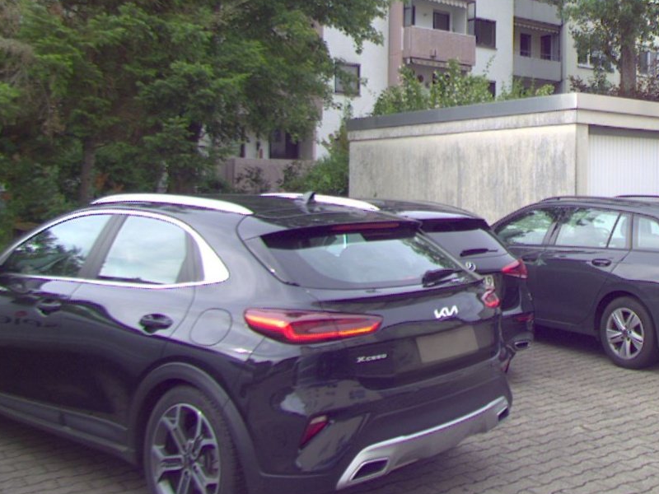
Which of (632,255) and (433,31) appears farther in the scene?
(433,31)

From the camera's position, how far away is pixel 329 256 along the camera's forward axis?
4427 mm

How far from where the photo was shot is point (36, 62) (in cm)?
1179

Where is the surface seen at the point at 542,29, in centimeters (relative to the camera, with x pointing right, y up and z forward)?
(1091, 1077, 4034)

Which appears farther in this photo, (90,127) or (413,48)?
(413,48)

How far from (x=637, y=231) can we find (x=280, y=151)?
24964 mm

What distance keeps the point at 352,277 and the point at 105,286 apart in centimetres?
123

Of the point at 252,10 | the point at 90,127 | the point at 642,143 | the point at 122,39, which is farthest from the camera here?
the point at 252,10

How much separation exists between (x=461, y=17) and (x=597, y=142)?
81.9 feet

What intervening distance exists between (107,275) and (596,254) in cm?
446

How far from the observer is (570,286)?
7.58 meters

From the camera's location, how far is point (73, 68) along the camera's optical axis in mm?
12191

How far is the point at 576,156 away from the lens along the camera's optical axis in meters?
10.4

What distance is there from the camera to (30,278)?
5.12m

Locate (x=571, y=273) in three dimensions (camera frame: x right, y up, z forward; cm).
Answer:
(229, -26, 754)

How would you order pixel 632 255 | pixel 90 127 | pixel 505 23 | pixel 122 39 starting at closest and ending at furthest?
1. pixel 632 255
2. pixel 90 127
3. pixel 122 39
4. pixel 505 23

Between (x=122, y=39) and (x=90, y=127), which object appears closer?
(x=90, y=127)

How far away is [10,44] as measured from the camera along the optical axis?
1165cm

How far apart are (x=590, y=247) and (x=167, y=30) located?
7878 mm

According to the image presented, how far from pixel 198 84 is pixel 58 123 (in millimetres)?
1972

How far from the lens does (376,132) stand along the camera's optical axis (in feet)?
47.5

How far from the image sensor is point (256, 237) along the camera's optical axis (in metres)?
3.94

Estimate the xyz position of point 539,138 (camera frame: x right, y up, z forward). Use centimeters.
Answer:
(292, 143, 1100)
